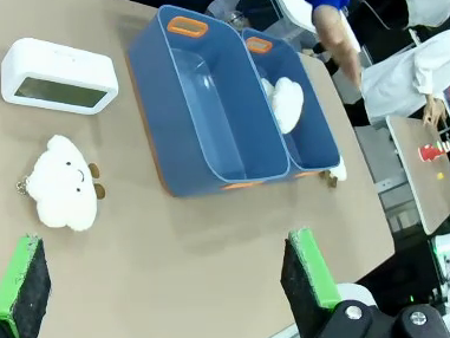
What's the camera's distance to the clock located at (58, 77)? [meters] About 0.465 m from the camera.
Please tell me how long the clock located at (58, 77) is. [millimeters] Roughly 144 mm.
